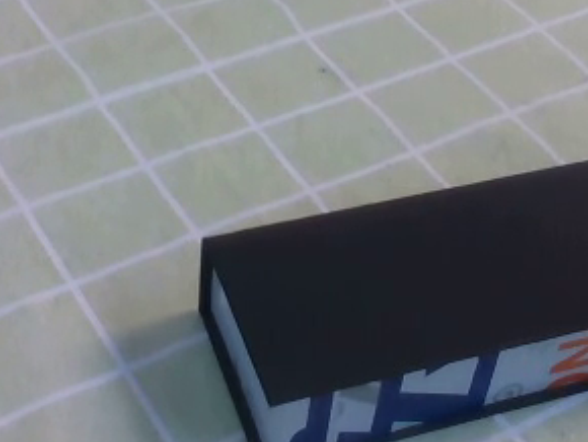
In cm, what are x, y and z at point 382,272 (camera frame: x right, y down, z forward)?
(2.7, 1.6, 37.7)

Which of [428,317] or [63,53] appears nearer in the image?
[428,317]

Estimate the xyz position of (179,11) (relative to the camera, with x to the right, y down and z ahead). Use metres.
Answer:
(-0.049, -0.090, 0.521)

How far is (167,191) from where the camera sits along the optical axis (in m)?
0.45

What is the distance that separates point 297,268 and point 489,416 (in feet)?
0.26

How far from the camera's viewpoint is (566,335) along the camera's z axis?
1.217 ft

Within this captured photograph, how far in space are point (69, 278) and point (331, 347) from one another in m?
0.11

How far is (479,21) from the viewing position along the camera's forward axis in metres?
0.53

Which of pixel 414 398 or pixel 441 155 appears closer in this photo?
pixel 414 398

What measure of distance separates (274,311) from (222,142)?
0.391 ft

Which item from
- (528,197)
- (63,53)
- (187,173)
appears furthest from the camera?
(63,53)

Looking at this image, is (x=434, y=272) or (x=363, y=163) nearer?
(x=434, y=272)

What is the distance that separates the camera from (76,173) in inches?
17.75

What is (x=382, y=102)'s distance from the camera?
0.49 meters

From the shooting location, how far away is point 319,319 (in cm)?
36.4

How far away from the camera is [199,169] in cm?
45.7

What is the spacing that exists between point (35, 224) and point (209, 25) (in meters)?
0.13

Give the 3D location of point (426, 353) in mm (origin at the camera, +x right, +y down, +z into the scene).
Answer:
(39, 39, 359)

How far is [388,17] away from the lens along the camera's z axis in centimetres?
52.9

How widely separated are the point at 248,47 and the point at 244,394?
0.18 metres

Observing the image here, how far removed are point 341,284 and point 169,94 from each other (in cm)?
14.7

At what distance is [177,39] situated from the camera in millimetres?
508

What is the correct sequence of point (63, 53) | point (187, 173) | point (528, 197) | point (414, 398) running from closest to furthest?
1. point (414, 398)
2. point (528, 197)
3. point (187, 173)
4. point (63, 53)
